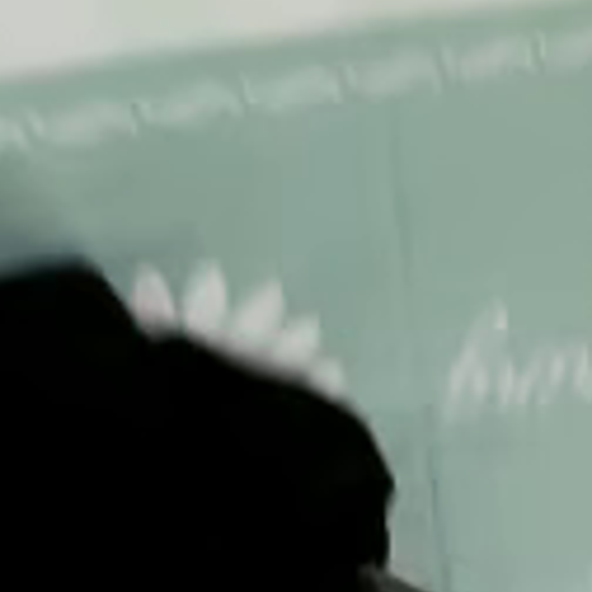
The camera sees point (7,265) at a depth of 0.350 m.
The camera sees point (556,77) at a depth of 0.410 m.
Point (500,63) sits 0.402 m from the camera.
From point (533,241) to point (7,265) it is 0.191 m.
